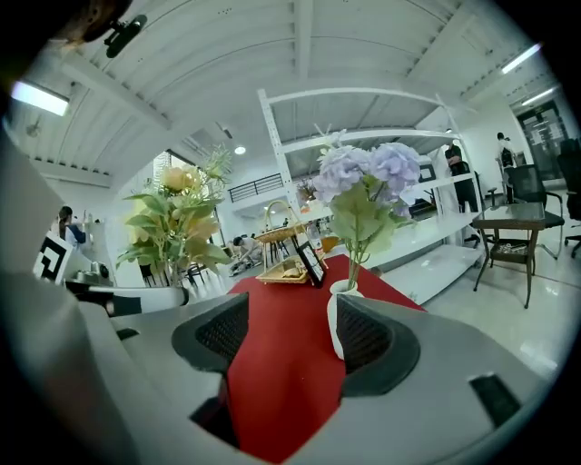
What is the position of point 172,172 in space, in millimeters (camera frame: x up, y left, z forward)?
(74, 152, 135)

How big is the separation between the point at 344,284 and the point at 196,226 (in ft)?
0.69

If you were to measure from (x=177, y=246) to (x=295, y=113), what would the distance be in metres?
1.28

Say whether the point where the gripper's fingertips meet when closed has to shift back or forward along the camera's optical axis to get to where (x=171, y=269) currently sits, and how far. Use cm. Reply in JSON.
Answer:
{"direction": "forward", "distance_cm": 2.8}

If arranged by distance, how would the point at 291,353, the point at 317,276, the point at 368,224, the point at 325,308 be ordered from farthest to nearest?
the point at 317,276, the point at 325,308, the point at 291,353, the point at 368,224

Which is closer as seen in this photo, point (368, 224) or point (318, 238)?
point (368, 224)

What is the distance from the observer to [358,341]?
64 mm

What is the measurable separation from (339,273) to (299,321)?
10.23 inches

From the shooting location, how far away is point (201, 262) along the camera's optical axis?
15.3cm

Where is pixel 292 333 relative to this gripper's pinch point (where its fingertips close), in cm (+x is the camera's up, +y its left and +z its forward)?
(-17.1, -1.1, 14.8)

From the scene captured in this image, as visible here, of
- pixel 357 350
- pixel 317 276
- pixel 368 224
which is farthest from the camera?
pixel 317 276

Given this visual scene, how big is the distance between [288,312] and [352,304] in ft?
1.04

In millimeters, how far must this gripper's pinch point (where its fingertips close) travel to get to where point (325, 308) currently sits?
270

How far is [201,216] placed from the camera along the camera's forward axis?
166mm

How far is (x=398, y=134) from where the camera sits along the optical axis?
700mm

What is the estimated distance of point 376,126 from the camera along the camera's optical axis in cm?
125.0

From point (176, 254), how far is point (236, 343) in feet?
0.44

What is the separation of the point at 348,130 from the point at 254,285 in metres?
1.76

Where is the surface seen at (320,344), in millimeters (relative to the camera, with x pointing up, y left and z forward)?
(-213, -54, 208)

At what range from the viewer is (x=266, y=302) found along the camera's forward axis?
41.1 cm

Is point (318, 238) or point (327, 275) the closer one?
point (327, 275)

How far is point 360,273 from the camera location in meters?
0.43

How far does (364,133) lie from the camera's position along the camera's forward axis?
71.8 centimetres

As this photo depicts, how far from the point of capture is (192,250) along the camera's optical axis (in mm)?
150

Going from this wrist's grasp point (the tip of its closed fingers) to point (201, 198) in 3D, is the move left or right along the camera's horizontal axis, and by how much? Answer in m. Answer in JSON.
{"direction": "left", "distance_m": 0.110}

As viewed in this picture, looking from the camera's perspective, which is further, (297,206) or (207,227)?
(297,206)

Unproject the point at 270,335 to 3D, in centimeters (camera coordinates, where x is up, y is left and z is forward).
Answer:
(-23.7, 4.6, 26.1)
